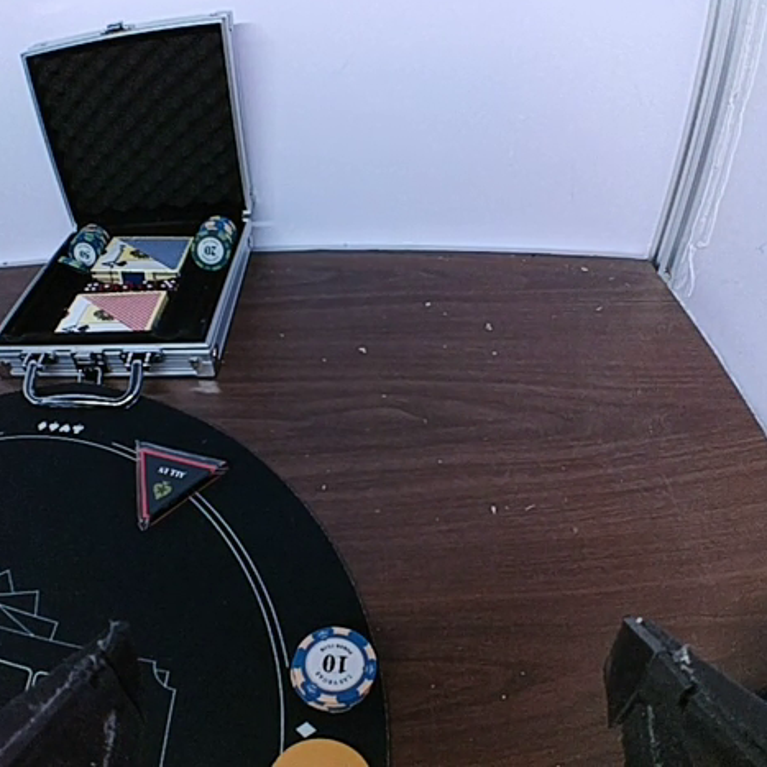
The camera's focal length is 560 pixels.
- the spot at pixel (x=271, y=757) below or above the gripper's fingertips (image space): below
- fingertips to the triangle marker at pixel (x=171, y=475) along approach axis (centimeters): 21.9
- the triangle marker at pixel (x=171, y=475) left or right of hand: left
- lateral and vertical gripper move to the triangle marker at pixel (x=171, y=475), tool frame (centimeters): left: 13.0, down: 11.2
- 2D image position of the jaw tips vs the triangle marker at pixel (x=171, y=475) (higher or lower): lower
